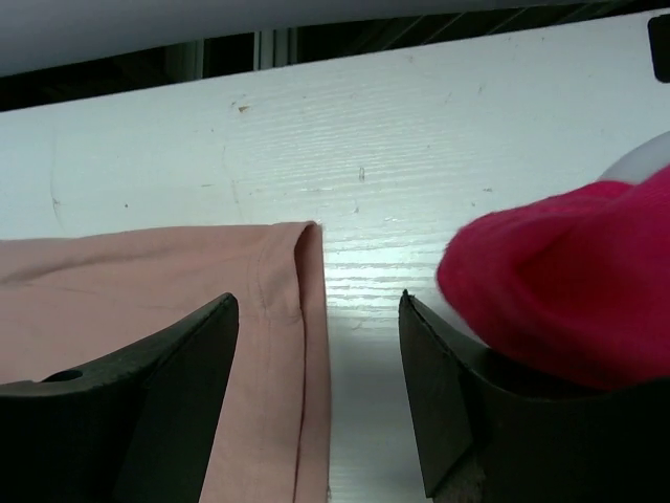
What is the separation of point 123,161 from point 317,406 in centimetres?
18.4

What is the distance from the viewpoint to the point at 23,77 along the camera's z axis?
0.978 feet

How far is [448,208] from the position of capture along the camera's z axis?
20.4 cm

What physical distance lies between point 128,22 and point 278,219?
6.02 inches

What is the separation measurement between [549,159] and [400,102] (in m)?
0.080

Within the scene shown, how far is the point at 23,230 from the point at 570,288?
0.994 feet

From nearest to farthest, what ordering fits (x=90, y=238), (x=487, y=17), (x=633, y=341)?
(x=633, y=341) < (x=487, y=17) < (x=90, y=238)

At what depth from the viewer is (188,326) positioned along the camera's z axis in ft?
0.354

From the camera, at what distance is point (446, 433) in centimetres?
8.7

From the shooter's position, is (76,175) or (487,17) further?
(76,175)

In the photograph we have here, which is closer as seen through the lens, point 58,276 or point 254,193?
point 254,193

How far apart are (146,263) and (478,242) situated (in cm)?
20.2

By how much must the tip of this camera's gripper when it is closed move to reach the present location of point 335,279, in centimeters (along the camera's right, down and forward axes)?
(0.6, -0.6, 6.2)

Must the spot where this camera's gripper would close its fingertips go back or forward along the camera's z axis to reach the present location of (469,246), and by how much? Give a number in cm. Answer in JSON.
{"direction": "back", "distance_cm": 5.5}

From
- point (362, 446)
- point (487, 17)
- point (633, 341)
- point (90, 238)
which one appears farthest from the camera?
point (90, 238)

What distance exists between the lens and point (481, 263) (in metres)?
0.089

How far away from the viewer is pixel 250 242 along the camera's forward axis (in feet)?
0.731

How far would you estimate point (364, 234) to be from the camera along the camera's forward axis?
0.211 metres

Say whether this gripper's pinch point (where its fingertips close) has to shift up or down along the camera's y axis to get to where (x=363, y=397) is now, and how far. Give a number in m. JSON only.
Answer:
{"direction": "down", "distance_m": 0.052}

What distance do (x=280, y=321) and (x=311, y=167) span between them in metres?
0.084

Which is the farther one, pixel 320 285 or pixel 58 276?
pixel 58 276

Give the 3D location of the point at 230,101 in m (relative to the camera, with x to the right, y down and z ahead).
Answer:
(-0.061, -0.091, 0.238)

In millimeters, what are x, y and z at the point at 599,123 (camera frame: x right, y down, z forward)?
(126, -64, 194)

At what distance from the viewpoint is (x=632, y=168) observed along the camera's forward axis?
18.3cm

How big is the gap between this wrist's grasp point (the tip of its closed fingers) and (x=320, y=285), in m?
0.063

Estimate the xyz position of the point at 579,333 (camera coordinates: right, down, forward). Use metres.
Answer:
(0.048, 0.015, 0.079)

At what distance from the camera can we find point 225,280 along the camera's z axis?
8.80 inches
